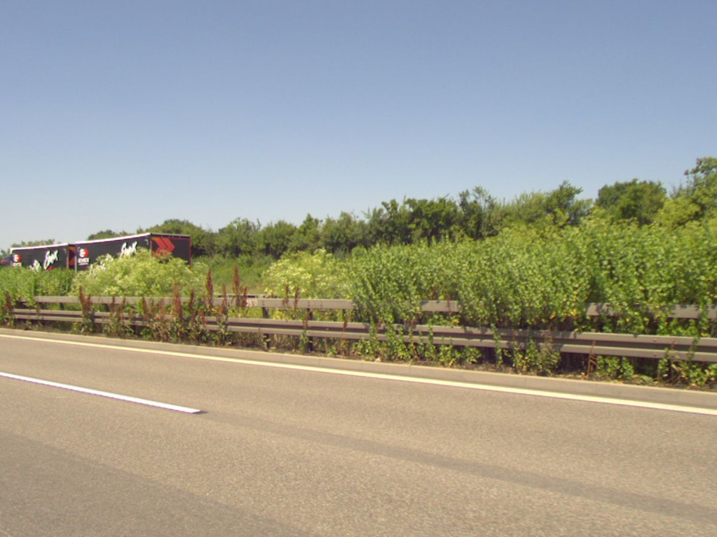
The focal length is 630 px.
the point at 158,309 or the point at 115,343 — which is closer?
the point at 158,309

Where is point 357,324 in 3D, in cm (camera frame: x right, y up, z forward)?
(-3, -104, 1216)

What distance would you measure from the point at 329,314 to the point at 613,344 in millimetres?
5614

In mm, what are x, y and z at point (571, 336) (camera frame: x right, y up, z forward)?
(3105, -964, 9481)

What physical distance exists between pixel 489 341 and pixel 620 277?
7.17 ft

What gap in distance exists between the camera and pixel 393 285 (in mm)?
11213

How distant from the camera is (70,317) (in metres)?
18.4

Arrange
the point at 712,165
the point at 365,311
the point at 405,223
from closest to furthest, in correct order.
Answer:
the point at 365,311 → the point at 712,165 → the point at 405,223

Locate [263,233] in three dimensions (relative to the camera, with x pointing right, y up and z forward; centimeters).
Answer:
(-768, 268, 5056)

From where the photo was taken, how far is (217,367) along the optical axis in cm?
1175

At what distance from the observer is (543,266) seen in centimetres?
980

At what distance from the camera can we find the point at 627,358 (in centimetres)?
908

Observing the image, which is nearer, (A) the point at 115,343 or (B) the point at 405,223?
(A) the point at 115,343

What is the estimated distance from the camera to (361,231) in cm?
4587

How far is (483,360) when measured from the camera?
11.4 m

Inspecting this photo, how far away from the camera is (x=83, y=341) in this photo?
55.8ft

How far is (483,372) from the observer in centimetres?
997

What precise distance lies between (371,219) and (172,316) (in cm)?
3064

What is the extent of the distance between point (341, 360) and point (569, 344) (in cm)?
396

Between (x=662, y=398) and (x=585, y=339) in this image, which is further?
(x=585, y=339)

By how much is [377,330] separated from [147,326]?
7.48 meters

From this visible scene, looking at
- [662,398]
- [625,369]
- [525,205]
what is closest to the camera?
[662,398]

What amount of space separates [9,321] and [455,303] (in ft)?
53.8
